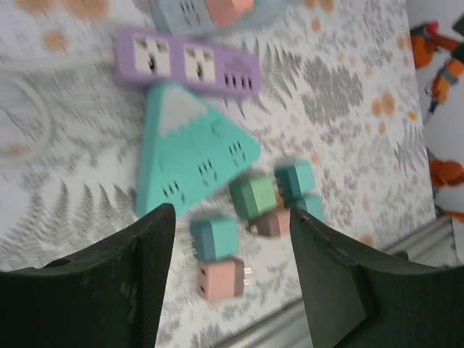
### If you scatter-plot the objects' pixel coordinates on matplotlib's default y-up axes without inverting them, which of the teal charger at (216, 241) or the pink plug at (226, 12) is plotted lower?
the pink plug

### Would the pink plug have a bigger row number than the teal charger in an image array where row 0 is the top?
no

